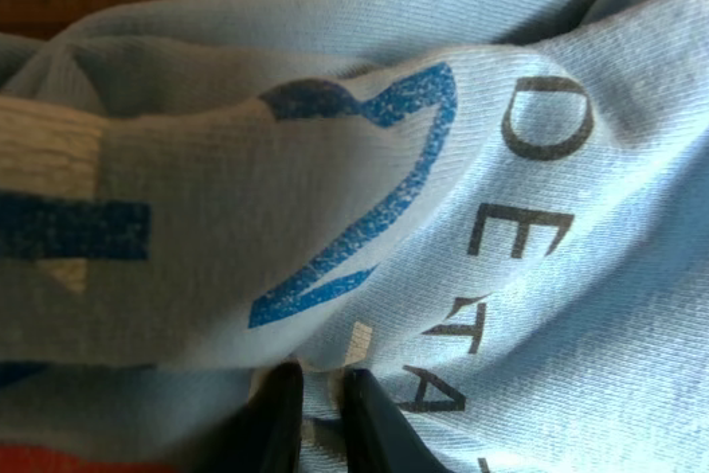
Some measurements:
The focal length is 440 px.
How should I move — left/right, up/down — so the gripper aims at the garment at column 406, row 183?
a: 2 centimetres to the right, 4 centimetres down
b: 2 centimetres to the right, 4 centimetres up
b
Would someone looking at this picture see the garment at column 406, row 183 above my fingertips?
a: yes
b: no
a
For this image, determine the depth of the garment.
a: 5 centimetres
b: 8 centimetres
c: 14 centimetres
b
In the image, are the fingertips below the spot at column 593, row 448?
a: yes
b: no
b
